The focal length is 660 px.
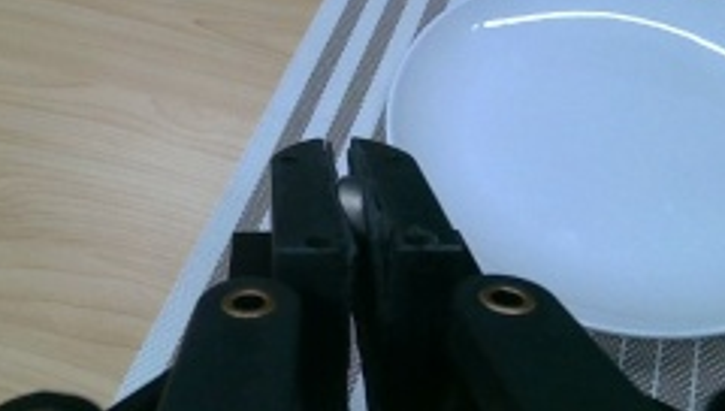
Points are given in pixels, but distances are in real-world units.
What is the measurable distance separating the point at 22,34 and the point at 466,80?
276 millimetres

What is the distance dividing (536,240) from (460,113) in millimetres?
73

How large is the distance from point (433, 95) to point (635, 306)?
0.130 meters

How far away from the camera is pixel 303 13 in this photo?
0.380 m

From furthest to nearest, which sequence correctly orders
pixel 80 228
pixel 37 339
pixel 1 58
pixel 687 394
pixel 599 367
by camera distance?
1. pixel 1 58
2. pixel 80 228
3. pixel 37 339
4. pixel 687 394
5. pixel 599 367

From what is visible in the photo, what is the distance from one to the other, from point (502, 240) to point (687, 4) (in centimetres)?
16.4

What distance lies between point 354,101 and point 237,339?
29.1 cm

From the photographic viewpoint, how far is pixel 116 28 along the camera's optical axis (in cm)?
38.4

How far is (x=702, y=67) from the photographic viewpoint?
338 millimetres

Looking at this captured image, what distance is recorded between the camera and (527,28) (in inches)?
13.88

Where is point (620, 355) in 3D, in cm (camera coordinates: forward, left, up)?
(27.8, -10.0, -5.8)

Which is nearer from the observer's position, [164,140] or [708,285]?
[708,285]

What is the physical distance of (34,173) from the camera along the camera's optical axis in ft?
1.099

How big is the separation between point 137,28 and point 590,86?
0.259 m

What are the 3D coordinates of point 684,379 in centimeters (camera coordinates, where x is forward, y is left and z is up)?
(27.3, -12.1, -6.5)

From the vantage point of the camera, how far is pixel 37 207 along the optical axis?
12.80 inches

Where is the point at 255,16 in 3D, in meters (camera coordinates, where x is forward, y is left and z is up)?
(0.381, 0.064, 0.113)

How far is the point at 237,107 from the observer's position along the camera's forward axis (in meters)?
0.349

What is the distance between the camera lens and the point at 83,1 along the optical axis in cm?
39.8

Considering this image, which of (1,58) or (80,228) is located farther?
(1,58)

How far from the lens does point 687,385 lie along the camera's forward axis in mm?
271

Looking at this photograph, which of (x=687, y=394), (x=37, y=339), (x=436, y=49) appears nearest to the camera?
(x=687, y=394)

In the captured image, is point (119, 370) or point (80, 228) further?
point (80, 228)
